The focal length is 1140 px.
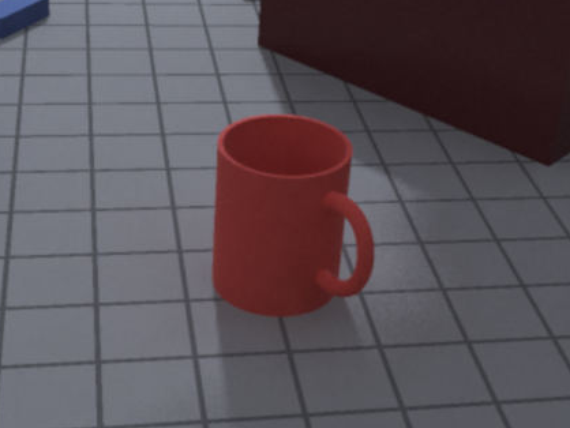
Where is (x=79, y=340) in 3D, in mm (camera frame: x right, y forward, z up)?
(-116, 652, -71)

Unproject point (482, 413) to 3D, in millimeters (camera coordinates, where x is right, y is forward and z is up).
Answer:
(106, 619, -108)

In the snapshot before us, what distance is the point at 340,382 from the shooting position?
2.081 ft

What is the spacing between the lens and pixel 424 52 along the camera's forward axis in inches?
35.55

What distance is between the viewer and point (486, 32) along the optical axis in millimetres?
858

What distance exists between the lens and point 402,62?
3.023 ft

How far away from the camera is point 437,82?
90.6 centimetres

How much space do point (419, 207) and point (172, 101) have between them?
23.4 centimetres

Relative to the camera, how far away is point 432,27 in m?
0.889

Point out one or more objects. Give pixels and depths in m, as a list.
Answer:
- block (12, 14): 1.000 m
- mug (285, 216): 0.645 m

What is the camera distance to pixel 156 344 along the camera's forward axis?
0.653 metres

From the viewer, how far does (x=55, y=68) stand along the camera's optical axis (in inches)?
37.55

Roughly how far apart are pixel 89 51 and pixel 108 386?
0.443m
